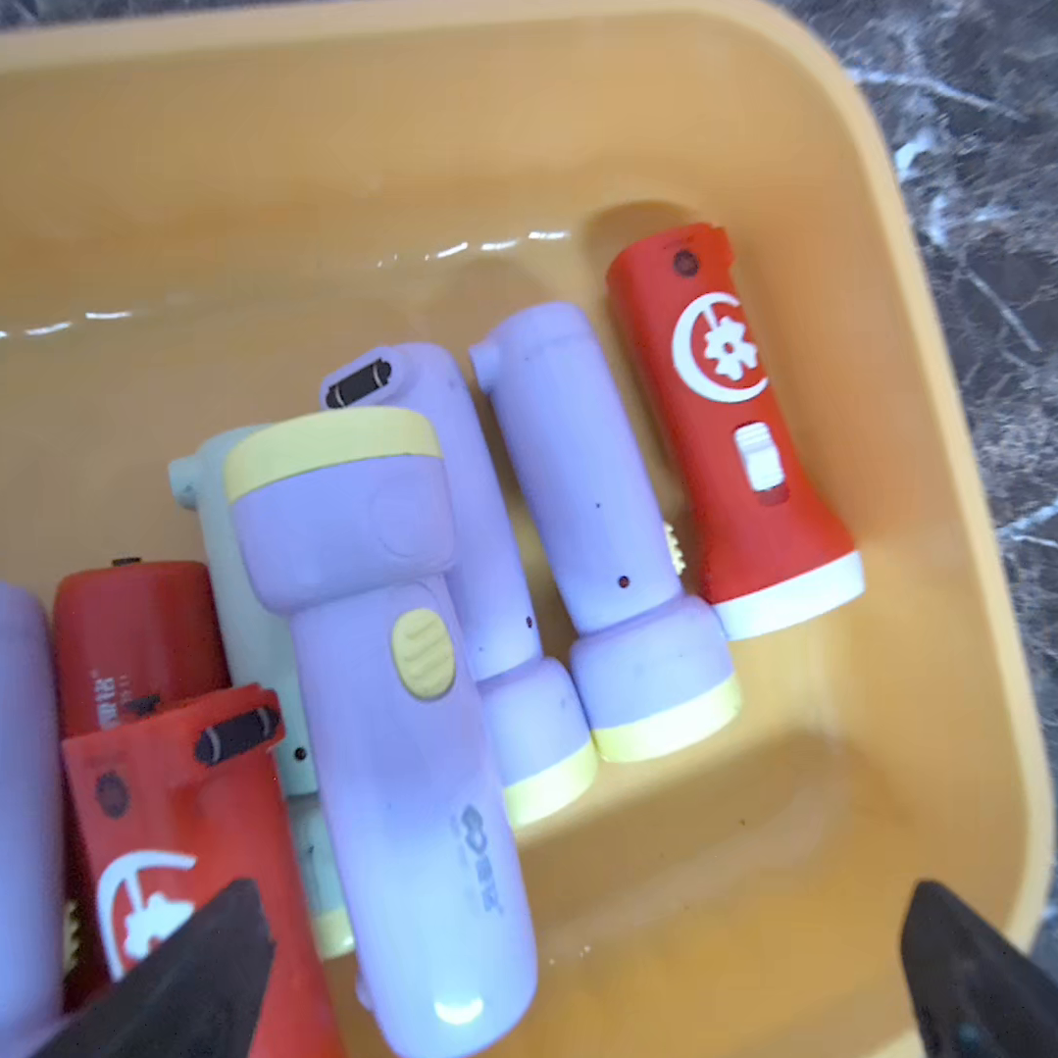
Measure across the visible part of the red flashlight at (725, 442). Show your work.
Actual size ≈ 11.3 cm
Endpoints: (642, 241), (800, 622)
Apparent size = √((800 − 642)² + (622 − 241)²) = 412 px
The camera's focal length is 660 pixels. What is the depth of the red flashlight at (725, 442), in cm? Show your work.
Distance = focal length × actual size ÷ apparent size = 660 × 11.3 ÷ 412 = 18.1 cm
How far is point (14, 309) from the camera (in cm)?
17.6
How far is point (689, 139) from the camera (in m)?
0.187
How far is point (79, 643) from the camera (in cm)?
15.3
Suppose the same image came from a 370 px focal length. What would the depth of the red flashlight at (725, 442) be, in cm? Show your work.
Distance = focal length × actual size ÷ apparent size = 370 × 11.3 ÷ 412 = 10.1 cm
